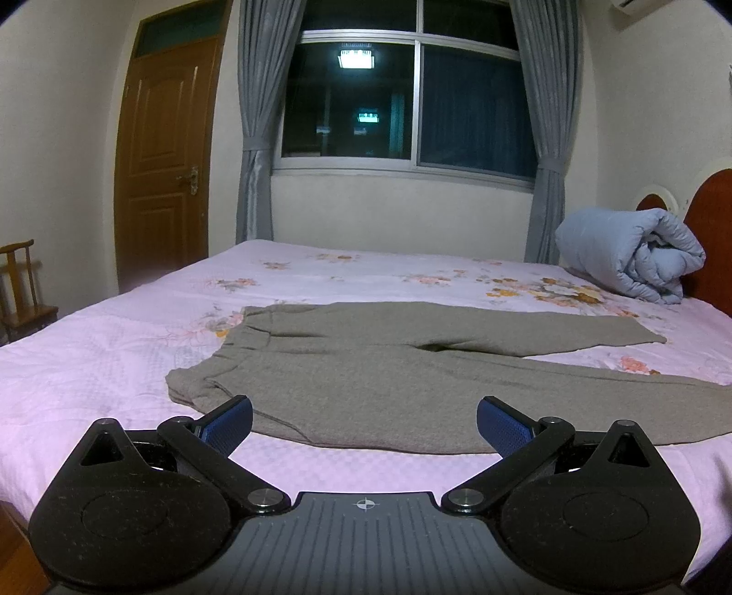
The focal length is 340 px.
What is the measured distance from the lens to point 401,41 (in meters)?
1.557

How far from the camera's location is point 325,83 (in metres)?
1.680

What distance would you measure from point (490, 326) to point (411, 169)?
152.0cm

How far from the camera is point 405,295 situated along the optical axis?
75.1 centimetres

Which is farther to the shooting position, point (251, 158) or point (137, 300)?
point (251, 158)

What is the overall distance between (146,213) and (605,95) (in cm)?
302.0

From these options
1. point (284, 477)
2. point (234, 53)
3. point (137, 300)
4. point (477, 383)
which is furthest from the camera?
point (234, 53)

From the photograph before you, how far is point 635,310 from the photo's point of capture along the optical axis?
0.781 metres

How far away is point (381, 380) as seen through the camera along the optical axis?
37.4cm

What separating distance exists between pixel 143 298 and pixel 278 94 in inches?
59.33

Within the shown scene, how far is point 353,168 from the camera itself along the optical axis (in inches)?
71.17

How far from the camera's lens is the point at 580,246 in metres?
1.143

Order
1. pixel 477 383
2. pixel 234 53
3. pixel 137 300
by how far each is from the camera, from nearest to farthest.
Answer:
pixel 477 383, pixel 137 300, pixel 234 53

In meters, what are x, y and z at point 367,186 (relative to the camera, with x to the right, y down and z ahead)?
(0.000, -0.724, 1.796)

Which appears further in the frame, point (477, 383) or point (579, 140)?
point (579, 140)

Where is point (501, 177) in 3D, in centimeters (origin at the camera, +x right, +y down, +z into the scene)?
(78.1, -82.3, 178.1)

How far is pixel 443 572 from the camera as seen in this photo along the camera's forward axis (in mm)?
43

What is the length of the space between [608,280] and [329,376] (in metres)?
1.085

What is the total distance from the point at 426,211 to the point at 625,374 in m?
1.569

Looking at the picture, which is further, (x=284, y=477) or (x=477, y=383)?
(x=477, y=383)

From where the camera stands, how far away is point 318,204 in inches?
71.73

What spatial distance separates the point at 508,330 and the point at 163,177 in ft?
7.024

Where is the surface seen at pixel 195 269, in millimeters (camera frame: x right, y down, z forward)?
(-496, -141, 898)
